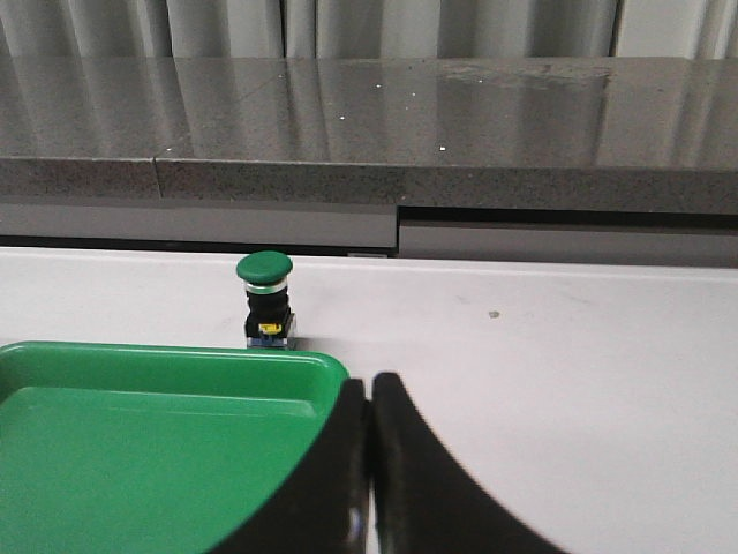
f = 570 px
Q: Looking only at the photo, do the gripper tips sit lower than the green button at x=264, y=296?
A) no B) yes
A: B
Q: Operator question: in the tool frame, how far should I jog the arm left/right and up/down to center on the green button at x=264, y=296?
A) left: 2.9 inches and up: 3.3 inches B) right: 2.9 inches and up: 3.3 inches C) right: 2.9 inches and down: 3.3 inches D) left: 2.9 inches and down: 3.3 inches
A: D
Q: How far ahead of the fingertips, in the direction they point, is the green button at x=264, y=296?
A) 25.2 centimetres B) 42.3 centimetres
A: A
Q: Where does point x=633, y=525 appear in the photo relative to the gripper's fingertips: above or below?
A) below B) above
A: A
